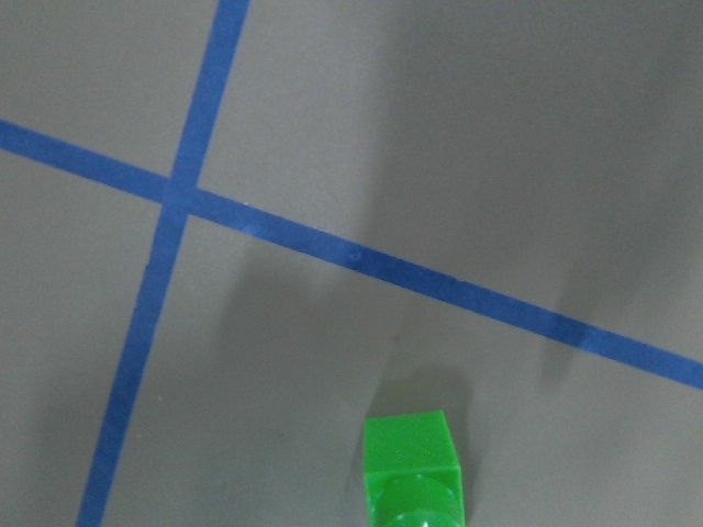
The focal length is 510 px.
distance from camera to pixel (371, 272)? 7.3 in
What is the distance between the camera and pixel (357, 337)? 7.5 in
Give the 3D distance separating pixel (371, 272) and pixel (243, 176). 2.3 in
For the log: distance between pixel (631, 312) and pixel (357, 337)? 4.0 in
Estimate the camera's range to pixel (431, 228). 7.2 in
